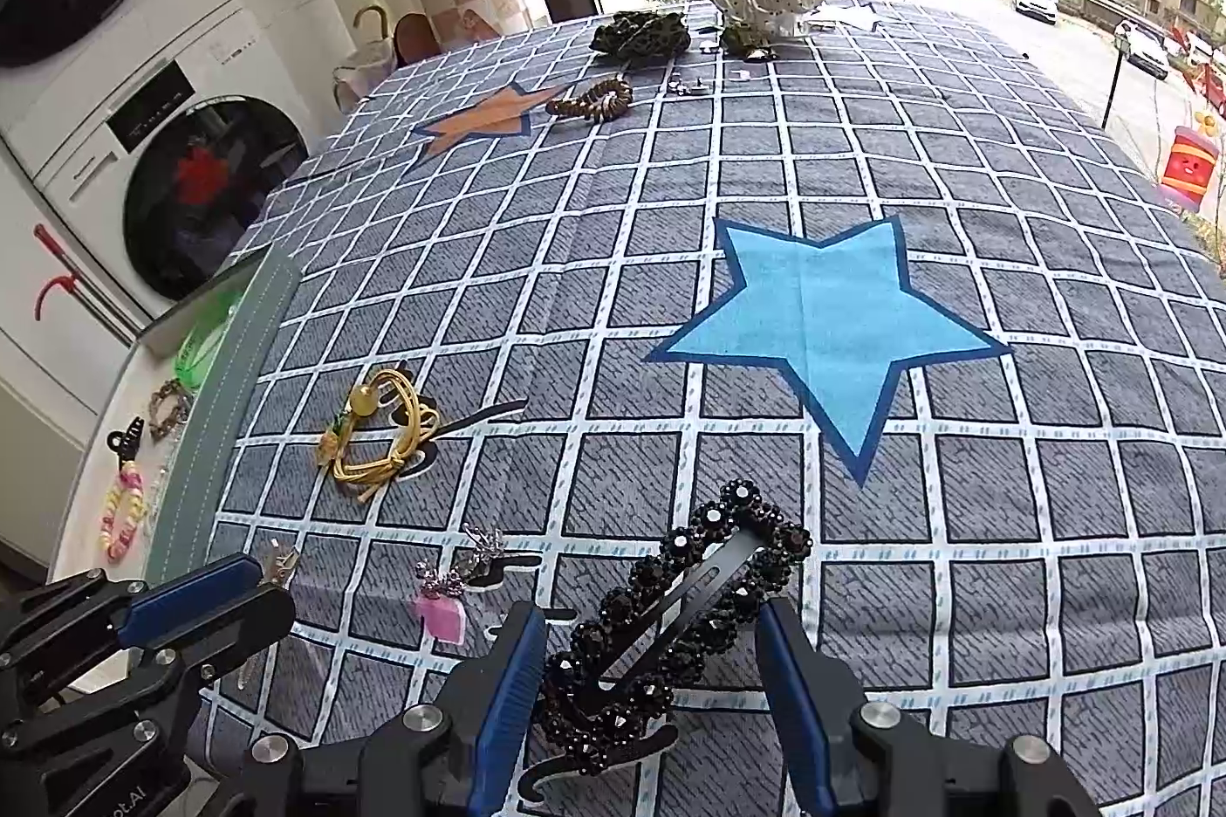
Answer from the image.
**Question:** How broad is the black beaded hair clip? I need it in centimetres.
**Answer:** 2.5 centimeters

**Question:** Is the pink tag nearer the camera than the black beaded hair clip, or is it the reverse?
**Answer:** the black beaded hair clip

